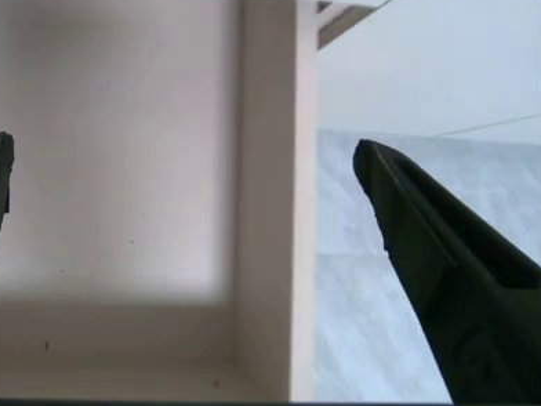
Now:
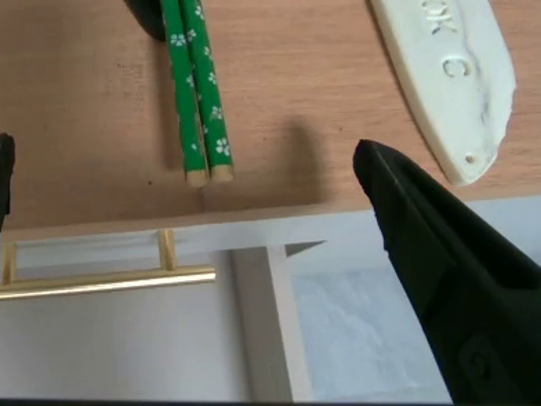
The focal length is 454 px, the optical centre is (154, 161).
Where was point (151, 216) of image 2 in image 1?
out of view
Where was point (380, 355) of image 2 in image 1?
[347, 219]
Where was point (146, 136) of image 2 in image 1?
out of view
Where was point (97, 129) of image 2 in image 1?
out of view
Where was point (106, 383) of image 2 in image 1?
[79, 162]
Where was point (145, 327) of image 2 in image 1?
[129, 114]
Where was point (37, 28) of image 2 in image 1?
out of view
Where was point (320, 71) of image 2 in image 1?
out of view
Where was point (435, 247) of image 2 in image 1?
on the gripper
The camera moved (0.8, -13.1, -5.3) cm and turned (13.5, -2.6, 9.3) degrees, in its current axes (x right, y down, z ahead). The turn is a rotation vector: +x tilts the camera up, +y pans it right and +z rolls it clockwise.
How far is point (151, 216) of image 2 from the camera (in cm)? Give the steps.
Match in image 1: out of view, so can't triangulate
Estimated depth ≈ 16.4 cm
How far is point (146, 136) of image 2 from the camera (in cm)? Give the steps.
Match in image 1: out of view, so can't triangulate
Estimated depth ≈ 17.2 cm
